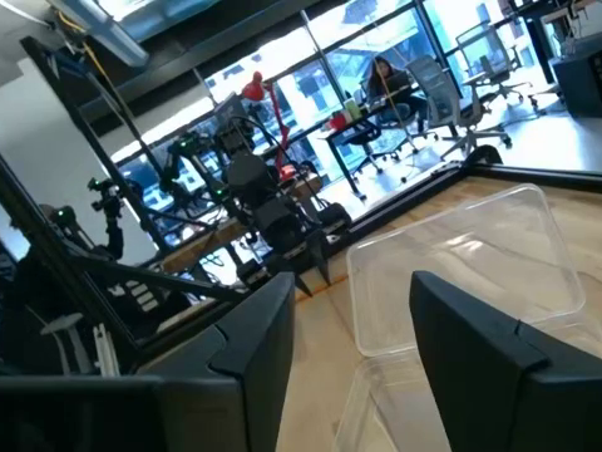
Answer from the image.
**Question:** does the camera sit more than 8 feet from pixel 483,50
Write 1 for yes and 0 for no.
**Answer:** 1

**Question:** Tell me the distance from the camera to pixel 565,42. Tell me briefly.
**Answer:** About 11.2 feet.

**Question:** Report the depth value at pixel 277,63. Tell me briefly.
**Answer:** Close to 12.4 feet.

